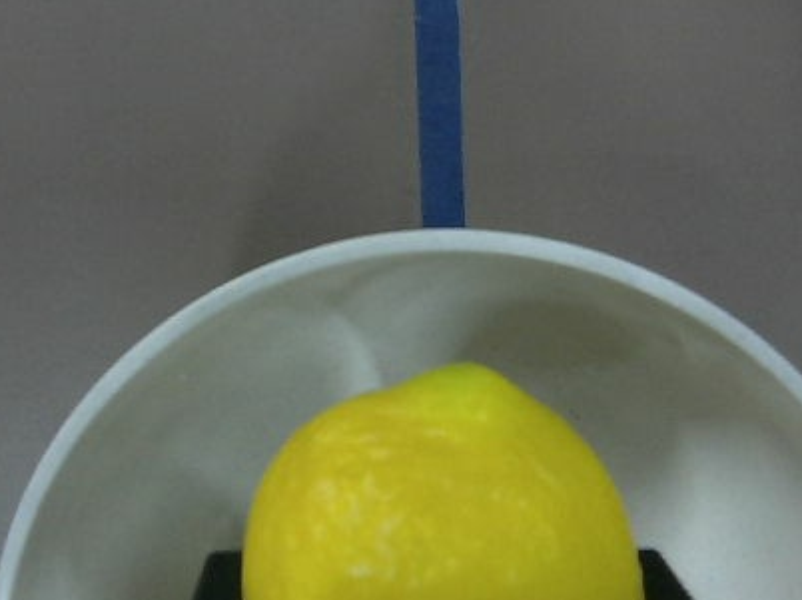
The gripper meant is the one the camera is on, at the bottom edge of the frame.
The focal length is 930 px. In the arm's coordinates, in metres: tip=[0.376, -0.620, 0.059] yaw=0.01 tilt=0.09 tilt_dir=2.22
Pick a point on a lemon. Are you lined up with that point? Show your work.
Lemon: pixel (439, 553)
Going straight down, the gripper lands at: (431, 596)
Gap right in the picture: about 0.001 m
Gap up in the picture: about 0.020 m
Picture right, in the arm's axes = (cos(yaw), sin(yaw)) = (cos(0.01), sin(0.01)) = (1.000, 0.010)
Picture up, in the arm's axes = (-sin(yaw), cos(yaw)) = (-0.010, 1.000)
Move = gap right * picture right + gap up * picture up = 0.001 * (1.000, 0.010) + 0.020 * (-0.010, 1.000) = (0.001, 0.020) m
Goal = tip + move = (0.376, -0.620) + (0.001, 0.020) = (0.377, -0.600) m
Distance to move = sqrt(0.001^2 + 0.020^2) = 0.02002 m
Lined up (within 0.02 m)? 0.02002 >= 0.02, so no
